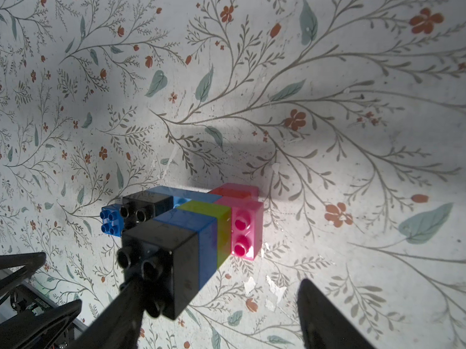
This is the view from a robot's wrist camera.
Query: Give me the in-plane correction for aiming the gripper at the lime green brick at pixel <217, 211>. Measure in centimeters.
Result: Translate 0.5 cm to the left and 0.9 cm up.
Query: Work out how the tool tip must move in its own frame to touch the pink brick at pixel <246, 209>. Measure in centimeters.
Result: I'd say 1.3 cm to the right, 0.7 cm up and 4.6 cm forward.
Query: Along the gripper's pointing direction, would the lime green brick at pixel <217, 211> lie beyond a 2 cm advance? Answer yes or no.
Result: yes
